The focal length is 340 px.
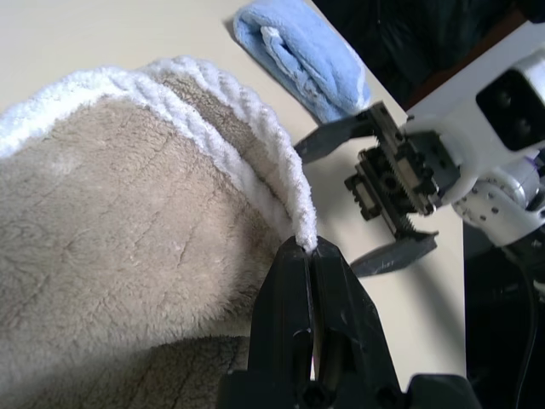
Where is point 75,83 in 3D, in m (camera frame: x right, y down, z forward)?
(-0.102, -0.065, 0.173)

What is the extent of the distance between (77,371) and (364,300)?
0.372 ft

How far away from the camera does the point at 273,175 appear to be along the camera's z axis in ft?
0.623

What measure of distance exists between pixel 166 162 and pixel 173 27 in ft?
0.595

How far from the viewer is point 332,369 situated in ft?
0.338

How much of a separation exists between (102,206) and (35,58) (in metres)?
0.109

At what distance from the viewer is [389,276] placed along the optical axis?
0.329 metres

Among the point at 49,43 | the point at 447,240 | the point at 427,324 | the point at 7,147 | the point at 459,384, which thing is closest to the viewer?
the point at 459,384

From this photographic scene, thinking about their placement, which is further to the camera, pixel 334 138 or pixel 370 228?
pixel 370 228

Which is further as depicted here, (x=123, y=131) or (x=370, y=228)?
(x=370, y=228)

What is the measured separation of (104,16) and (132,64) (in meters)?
0.046

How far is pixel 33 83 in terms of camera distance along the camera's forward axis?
18.8cm

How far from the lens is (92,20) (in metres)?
0.241

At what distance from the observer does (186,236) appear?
7.14 inches

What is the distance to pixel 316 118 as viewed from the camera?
0.373 metres

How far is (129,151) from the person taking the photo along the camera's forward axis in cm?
17.9

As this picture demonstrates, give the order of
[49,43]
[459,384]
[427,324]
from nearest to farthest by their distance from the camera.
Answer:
[459,384]
[49,43]
[427,324]

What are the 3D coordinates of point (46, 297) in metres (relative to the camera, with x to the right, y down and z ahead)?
(-0.092, 0.037, 0.136)

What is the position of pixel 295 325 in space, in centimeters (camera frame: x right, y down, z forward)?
(0.7, 3.5, 10.0)

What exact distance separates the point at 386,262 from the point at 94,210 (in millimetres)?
158

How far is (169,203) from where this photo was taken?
0.184 metres

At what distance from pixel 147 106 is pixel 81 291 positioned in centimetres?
10.5
